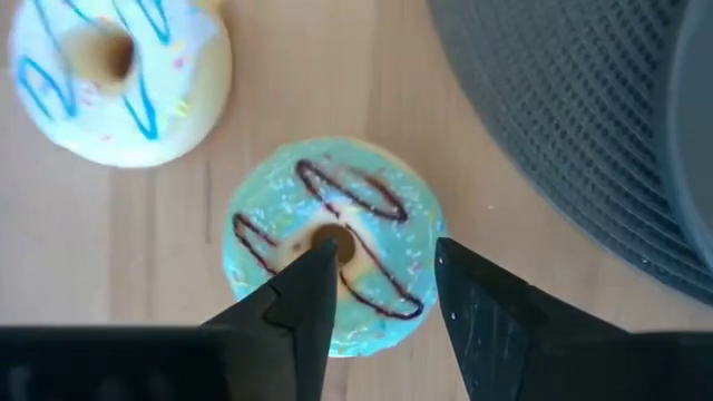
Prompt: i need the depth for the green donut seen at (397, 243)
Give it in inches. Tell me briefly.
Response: It's roughly 4.5 inches from the lens.

